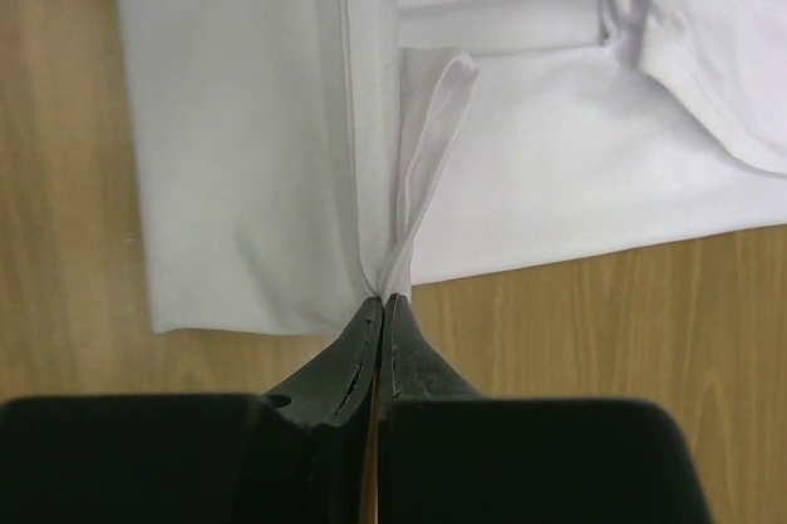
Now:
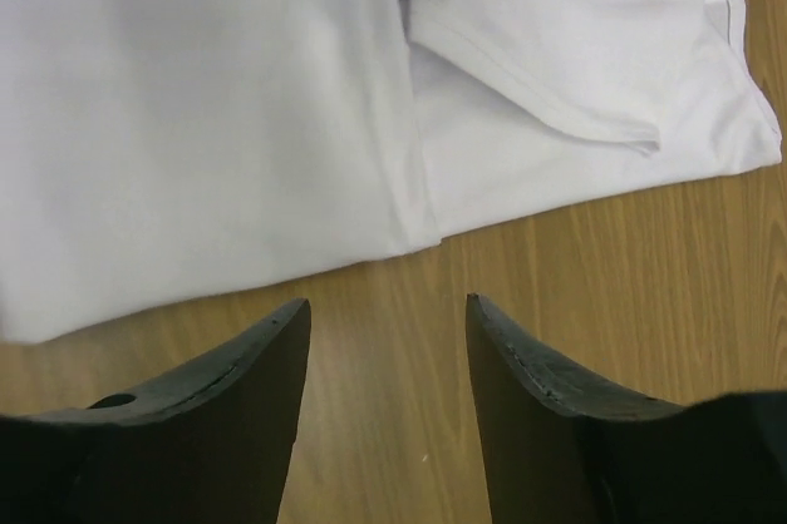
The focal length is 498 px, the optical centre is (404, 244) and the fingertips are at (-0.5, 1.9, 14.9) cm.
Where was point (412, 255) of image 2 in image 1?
[593, 258]
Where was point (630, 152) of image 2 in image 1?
out of view
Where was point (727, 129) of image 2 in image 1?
out of view
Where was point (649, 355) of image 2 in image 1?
[784, 381]
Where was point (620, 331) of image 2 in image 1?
[761, 354]
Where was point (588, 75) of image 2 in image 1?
[776, 111]
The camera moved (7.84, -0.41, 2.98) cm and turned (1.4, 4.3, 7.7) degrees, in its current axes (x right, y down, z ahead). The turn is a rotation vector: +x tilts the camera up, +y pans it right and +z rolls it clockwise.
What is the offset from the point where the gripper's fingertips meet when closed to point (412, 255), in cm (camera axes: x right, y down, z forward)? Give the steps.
Match in image 1: (593, 258)
Lens distortion: small
Without the rotation = (593, 258) rotated by (-1.4, -4.3, -7.7) degrees = (552, 247)
Disparity in x = 552 - 412 = 140 px
Pixels from centre = 552 - 404 = 148 px
Depth = (focal length · move right - pixels from centre · move ahead) / disparity = (498 · 7.84 - 148 · 2.98) / 140 = (3904.32 - 441.04) / 140 = 3463.28 / 140 = 24.7 cm
Right of the camera = (x - centre x) · depth / focal length = (412 - 404) · 24.7 / 498 = 0.4 cm
Down from the camera = (y - centre y) · depth / focal length = (255 - 244) · 24.7 / 498 = 0.5 cm
From the fingertips = (right, down, depth) - fingertips = (0.4, 0.5, 24.7) - (-0.5, 1.9, 14.9) = (0.9, -1.4, 9.8) cm
Would closing now pinch that exact spot? no
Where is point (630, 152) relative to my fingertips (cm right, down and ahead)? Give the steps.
Match in image 1: out of view, so can't triangulate
Estimated depth ≈ 27.7 cm
Right of the camera ≈ 12.7 cm
Down from the camera ≈ -5.2 cm
From the fingertips = (right, down, depth) - fingertips = (12.7, -5.2, 27.7) - (-0.5, 1.9, 14.9) = (13.2, -7.1, 12.8) cm
Would closing now pinch that exact spot? no
